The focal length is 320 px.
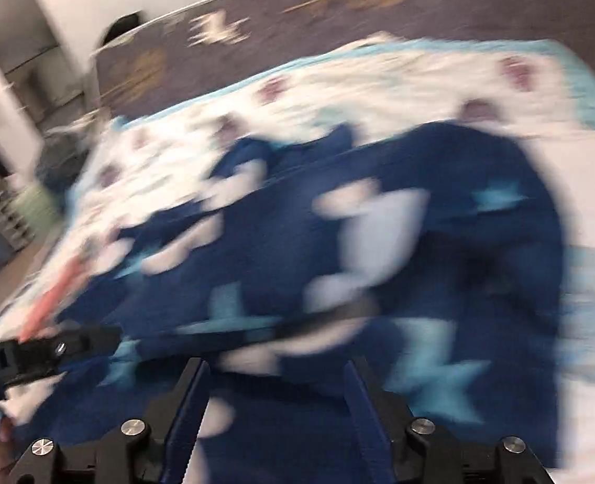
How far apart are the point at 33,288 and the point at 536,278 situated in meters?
1.121

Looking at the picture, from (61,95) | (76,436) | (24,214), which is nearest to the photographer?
(76,436)

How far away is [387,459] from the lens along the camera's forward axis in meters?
0.063

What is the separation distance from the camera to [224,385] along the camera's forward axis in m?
0.164

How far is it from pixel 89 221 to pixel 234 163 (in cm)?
77.7

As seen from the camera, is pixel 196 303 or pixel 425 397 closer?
pixel 425 397

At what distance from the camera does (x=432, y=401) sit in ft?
0.397

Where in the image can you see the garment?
[459,239]

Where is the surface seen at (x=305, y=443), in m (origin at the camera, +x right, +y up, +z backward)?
(0.004, -0.090, -0.125)

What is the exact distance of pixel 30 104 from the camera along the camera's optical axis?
2383 mm

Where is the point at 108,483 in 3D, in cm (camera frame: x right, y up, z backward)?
(-4.0, -5.0, -4.5)

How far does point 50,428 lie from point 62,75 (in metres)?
3.941

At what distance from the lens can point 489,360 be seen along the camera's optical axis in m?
0.124

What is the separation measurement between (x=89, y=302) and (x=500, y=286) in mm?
346

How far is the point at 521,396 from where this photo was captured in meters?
0.103

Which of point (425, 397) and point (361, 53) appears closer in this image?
point (425, 397)

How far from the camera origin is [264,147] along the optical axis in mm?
353

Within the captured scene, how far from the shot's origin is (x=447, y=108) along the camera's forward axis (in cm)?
51.3
